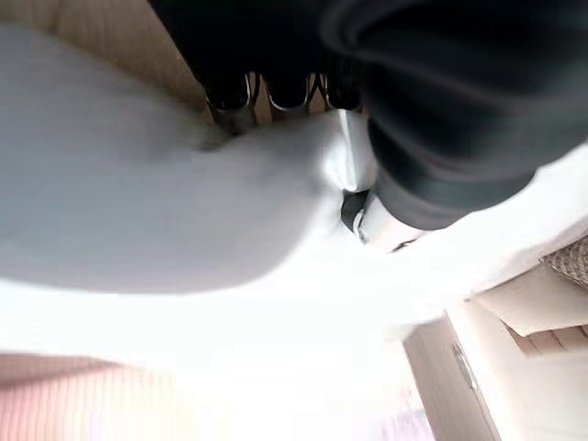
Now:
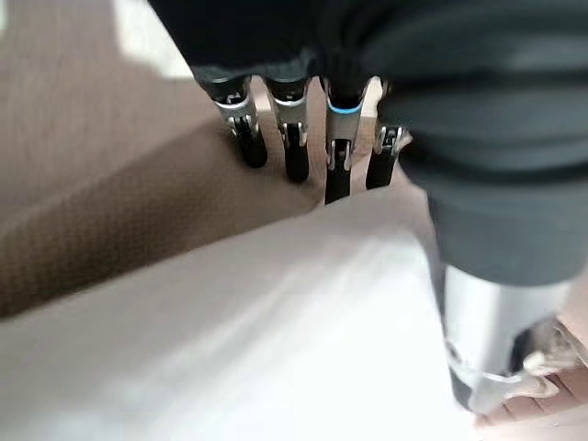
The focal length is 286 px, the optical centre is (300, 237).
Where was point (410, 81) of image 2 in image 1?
on the gripper
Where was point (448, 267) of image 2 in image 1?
on the gripper
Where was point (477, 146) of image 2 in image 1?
on the gripper
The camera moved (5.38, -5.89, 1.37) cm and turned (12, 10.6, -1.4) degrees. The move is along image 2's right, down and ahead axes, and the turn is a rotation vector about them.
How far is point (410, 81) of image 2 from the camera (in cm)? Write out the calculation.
Match in image 1: it moves with the camera, so can't triangulate
Depth ≈ 6.3 cm
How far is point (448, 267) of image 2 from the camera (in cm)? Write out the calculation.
Match in image 1: it moves with the camera, so can't triangulate
Depth ≈ 9.0 cm
